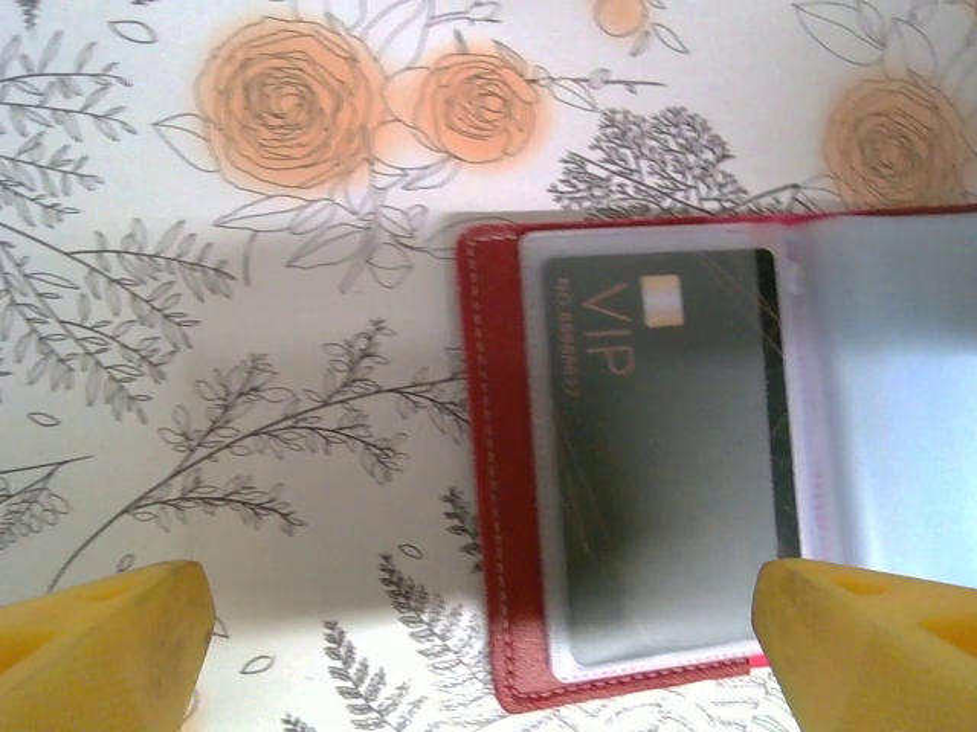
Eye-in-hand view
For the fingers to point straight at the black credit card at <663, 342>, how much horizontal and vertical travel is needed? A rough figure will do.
34 mm right, 21 mm up
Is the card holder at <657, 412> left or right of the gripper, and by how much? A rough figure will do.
33 mm right
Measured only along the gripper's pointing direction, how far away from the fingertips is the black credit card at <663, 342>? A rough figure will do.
About 48 mm
